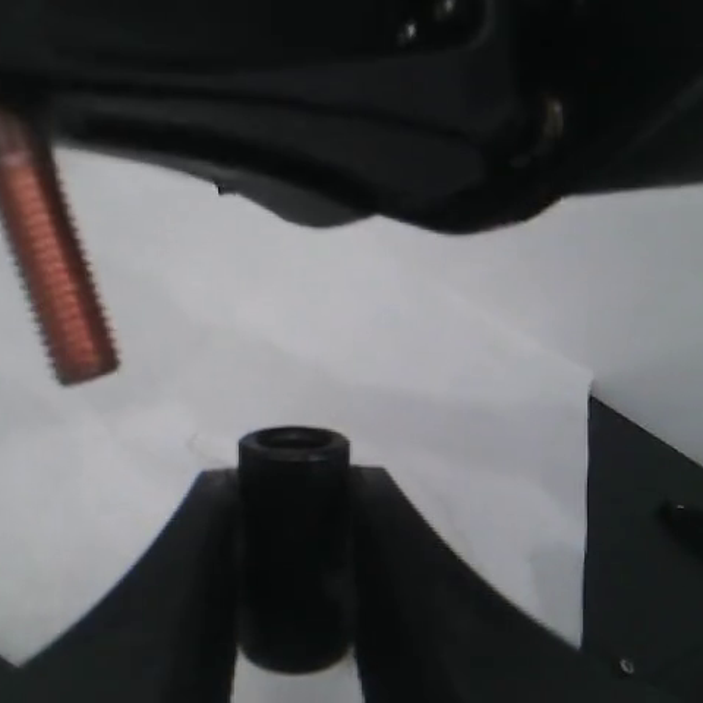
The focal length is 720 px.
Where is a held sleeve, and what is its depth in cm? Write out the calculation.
Position in the image: (295, 498)
Endpoints: (294, 426), (294, 672)
Span in pixels = 672 - 426 = 246 px
Real span ~ 3.6 cm
Distance = focal length * real span / span in pixels = 720 * 3.6 / 246 = 10.5 cm
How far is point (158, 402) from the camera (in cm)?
41.2
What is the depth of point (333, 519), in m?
0.106
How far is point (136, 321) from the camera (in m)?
0.450
